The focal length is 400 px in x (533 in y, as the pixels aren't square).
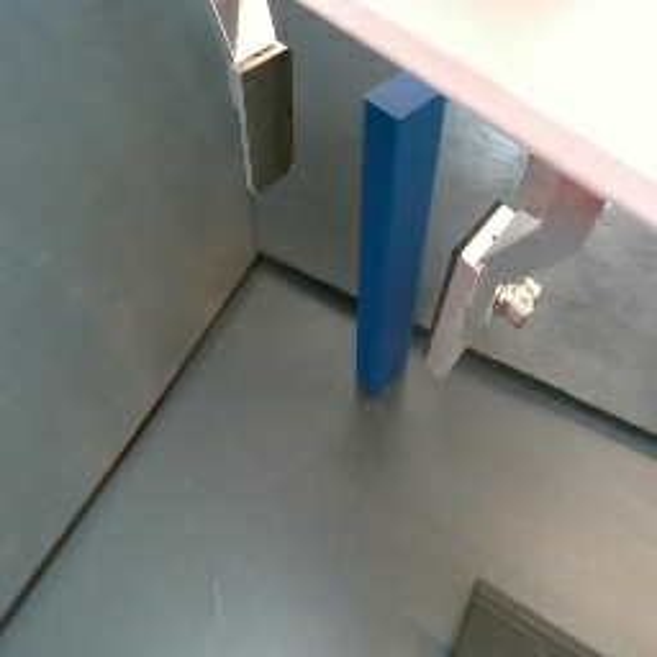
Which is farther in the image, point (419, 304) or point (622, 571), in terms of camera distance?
point (419, 304)

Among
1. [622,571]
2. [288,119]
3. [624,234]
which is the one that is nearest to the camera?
[288,119]

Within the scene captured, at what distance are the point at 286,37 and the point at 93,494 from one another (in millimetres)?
288

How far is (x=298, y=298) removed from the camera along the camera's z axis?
0.320 metres

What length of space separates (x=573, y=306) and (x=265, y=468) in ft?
0.685

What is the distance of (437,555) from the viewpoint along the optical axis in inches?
8.68

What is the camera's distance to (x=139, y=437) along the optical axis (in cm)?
26.3

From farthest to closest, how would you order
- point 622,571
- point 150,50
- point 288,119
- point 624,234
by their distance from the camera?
point 150,50, point 624,234, point 622,571, point 288,119

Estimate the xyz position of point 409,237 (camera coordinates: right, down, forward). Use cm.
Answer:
(4.5, -3.6, 20.3)

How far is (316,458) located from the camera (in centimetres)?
25.2

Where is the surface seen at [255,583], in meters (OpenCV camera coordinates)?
(-0.035, 0.103, 0.217)

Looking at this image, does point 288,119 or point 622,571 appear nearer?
point 288,119

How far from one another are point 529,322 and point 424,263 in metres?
0.074

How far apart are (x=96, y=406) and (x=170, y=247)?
94mm

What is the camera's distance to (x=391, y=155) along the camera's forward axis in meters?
0.168

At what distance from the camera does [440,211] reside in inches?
11.06

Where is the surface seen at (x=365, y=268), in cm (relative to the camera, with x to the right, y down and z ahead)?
(2.4, -2.5, 21.6)

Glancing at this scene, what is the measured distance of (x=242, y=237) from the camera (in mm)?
326

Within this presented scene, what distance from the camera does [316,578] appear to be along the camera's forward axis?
0.217 metres

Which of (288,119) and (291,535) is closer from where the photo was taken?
(288,119)

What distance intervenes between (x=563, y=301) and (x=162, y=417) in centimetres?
26.8

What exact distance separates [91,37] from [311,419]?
239mm

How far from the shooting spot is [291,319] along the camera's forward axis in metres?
0.309
